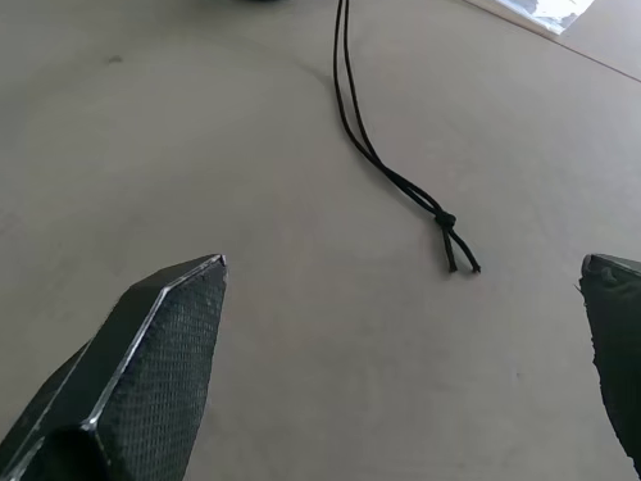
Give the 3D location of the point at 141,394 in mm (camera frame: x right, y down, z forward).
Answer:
(-23, 20, 67)

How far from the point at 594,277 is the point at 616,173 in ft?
0.617

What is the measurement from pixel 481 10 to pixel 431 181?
18.1 cm

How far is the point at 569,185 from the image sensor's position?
236 mm

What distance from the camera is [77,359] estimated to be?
6.6 centimetres

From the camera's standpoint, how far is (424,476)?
14.2 centimetres

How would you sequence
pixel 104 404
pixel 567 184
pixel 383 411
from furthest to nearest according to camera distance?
1. pixel 567 184
2. pixel 383 411
3. pixel 104 404

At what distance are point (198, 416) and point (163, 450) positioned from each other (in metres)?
0.014

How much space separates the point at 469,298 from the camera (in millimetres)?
187

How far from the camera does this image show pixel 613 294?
3.38 inches

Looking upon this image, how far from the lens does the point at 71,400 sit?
0.061 metres

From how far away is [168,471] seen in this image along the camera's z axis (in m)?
0.073

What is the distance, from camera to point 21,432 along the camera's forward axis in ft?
0.194

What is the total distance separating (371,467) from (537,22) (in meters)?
0.310

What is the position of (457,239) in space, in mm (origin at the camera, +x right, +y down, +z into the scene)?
(56, -1, 204)

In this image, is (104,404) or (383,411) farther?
(383,411)

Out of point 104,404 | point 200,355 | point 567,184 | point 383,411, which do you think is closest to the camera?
point 104,404

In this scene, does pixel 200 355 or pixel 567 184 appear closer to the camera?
pixel 200 355

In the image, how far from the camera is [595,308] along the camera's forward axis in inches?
3.62

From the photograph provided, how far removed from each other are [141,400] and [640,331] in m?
0.073

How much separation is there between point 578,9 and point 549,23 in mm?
42

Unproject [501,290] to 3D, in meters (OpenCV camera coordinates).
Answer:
(0.069, 0.019, 0.190)

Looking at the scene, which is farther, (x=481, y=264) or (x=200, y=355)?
(x=481, y=264)
